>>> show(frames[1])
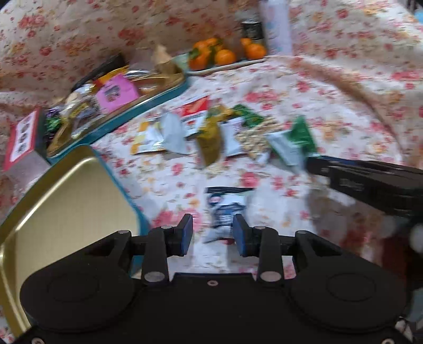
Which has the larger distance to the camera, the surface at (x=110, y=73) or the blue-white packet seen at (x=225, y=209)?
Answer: The surface at (x=110, y=73).
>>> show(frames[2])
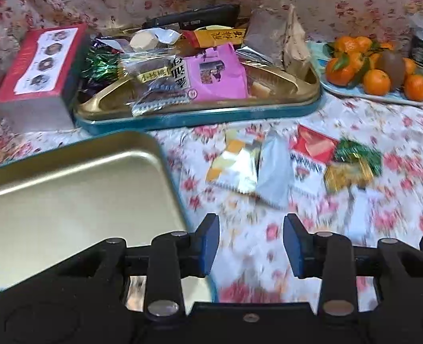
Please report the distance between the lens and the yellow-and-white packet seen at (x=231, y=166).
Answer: 29.2 centimetres.
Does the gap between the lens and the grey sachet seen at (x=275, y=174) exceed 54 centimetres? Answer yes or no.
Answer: No.
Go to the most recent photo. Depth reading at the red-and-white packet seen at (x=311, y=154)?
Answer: 29.8 centimetres.
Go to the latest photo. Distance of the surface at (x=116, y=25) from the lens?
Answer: 41.5 centimetres.
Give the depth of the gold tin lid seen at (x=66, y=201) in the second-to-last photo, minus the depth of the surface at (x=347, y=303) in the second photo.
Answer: 17.4 centimetres.
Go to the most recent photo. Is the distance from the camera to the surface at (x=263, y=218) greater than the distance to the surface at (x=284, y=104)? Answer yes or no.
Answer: No.
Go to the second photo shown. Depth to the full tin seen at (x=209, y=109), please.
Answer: 32.1 centimetres.
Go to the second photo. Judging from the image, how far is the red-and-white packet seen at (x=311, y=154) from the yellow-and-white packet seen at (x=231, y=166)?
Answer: 8.5 centimetres.
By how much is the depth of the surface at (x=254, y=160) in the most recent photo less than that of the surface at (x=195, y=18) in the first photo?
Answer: 6.0 centimetres.
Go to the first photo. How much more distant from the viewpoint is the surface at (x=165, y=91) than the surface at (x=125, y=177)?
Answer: 6.0 centimetres.
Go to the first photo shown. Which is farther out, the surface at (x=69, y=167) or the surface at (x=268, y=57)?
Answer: The surface at (x=268, y=57).
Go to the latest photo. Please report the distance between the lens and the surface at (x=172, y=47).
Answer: 35.1 centimetres.
